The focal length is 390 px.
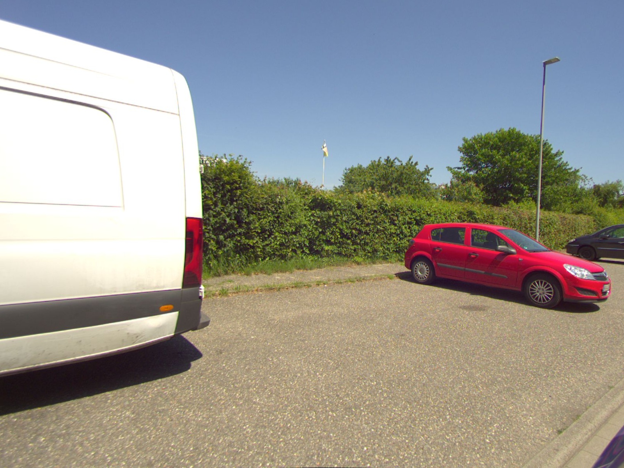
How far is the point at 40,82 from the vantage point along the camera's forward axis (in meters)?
2.71

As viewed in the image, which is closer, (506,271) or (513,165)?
(506,271)

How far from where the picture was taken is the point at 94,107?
290 cm

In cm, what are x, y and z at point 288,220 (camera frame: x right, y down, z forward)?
(-57, -31, 952)

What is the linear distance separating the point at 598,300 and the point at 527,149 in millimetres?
28355

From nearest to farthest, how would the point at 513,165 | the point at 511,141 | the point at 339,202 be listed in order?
1. the point at 339,202
2. the point at 513,165
3. the point at 511,141

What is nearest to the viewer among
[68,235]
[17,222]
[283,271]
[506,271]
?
[17,222]

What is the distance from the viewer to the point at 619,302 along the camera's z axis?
7605 millimetres

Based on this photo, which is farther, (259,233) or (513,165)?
(513,165)

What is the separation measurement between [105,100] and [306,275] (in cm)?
633

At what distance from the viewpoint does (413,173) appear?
91.2 feet

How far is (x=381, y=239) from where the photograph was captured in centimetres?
1149

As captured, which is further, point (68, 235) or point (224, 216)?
point (224, 216)

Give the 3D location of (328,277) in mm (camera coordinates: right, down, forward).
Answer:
(372, 916, 8553)

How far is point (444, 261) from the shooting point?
28.0 feet

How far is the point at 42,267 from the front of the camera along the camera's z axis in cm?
268

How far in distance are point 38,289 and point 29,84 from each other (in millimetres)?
1313

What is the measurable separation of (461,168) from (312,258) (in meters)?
28.3

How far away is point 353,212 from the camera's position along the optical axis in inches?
431

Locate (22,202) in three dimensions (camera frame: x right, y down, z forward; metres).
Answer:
(-1.89, -0.20, 2.62)

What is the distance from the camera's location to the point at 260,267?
8858 mm

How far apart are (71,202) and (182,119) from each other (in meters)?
1.06

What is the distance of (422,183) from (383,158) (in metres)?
3.53
